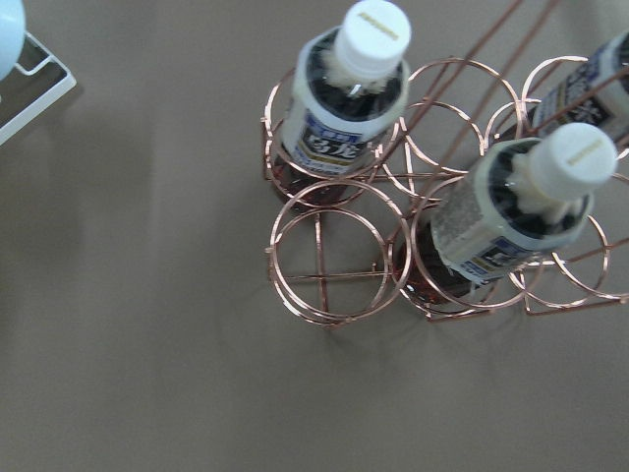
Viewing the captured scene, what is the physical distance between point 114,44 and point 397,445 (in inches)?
16.98

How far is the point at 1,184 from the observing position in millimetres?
384

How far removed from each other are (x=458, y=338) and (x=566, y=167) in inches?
9.06

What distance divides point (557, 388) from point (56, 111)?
495mm

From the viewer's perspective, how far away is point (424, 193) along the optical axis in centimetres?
41.4

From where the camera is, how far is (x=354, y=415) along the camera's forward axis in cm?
36.4

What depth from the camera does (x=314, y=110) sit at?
0.23 meters

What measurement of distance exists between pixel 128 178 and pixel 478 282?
0.30m

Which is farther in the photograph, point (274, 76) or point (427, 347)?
point (274, 76)

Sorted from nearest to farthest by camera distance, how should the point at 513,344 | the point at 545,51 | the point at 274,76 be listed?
the point at 513,344 → the point at 274,76 → the point at 545,51

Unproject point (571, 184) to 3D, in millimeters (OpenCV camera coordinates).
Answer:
(107, -23, 191)

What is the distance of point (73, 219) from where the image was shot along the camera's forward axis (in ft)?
1.25

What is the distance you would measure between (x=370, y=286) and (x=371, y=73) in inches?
8.57

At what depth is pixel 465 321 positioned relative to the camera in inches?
15.38

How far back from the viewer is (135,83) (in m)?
0.42

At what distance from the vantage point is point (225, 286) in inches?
14.95

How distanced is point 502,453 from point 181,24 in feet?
1.56

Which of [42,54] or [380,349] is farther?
[42,54]

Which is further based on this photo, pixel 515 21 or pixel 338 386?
pixel 515 21

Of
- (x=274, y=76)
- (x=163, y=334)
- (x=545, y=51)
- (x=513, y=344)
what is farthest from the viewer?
(x=545, y=51)

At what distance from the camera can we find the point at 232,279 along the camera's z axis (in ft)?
1.25

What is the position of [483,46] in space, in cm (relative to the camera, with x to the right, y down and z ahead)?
(17.0, -19.4, 46.1)

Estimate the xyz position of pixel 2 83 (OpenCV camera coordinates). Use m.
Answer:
(-0.276, -0.138, 0.402)
